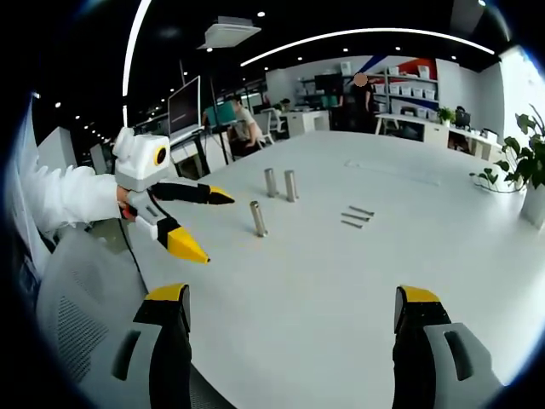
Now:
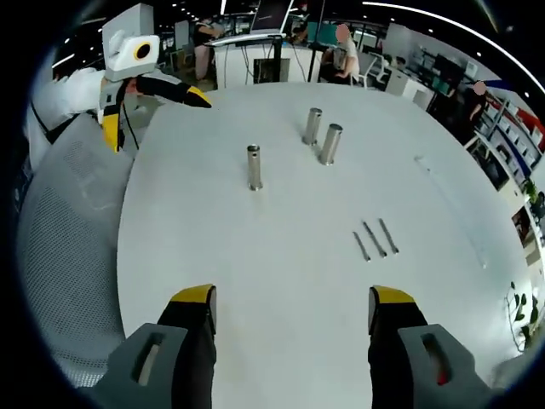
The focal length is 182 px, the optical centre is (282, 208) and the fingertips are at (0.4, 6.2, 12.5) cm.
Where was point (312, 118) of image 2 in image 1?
[268, 176]
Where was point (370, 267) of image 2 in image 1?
[364, 231]
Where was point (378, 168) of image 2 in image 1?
[328, 184]
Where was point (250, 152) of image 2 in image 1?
[253, 206]
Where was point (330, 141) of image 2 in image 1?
[290, 184]
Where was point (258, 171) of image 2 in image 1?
[261, 220]
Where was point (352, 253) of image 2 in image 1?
[349, 230]
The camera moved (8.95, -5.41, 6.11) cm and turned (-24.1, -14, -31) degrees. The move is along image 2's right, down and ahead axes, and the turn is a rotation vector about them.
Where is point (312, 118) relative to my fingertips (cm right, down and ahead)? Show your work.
Match in image 1: (268, 176)
Lens distortion: small
With the camera's turn undone = (268, 176) rotated by (24.1, 14, 31) degrees = (359, 97)
Parallax in x = 359 - 312 = 47 px
Pixels from centre = 359 - 282 = 77 px
Depth = (focal length * move right - pixels from centre * move ahead) / parallax = (182 * 8.95 - 77 * 6.11) / 47 = (1628.9 - 470.47) / 47 = 1158.43 / 47 = 24.6 cm
Right of the camera ≈ 4.4 cm
Down from the camera ≈ -13.6 cm
From the fingertips = (right, down, depth) - fingertips = (4.4, -13.6, 24.6) - (0.4, 6.2, 12.5) = (4.0, -19.8, 12.1) cm
Between the fingers? no
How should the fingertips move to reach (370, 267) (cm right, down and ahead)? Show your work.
Match in image 1: (364, 231)
Lens distortion: large, but it has little effect on this depth
With the camera's turn undone = (364, 231) rotated by (24.1, 14, 31) degrees = (415, 212)
Parallax in y = 212 - 267 = -55 px
Pixels from centre = 212 - 208 = 4 px
Depth = (focal length * move down - pixels from centre * move ahead) / parallax = (182 * (-5.41) - 4 * 6.11) / (-55) = (-984.62 - 24.44) / (-55) = -1009.06 / (-55) = 18.3 cm
Right of the camera ≈ 10.0 cm
Down from the camera ≈ 6.8 cm
From the fingertips = (right, down, depth) - fingertips = (10.0, 6.8, 18.3) - (0.4, 6.2, 12.5) = (9.6, 0.6, 5.8) cm
Between the fingers? no
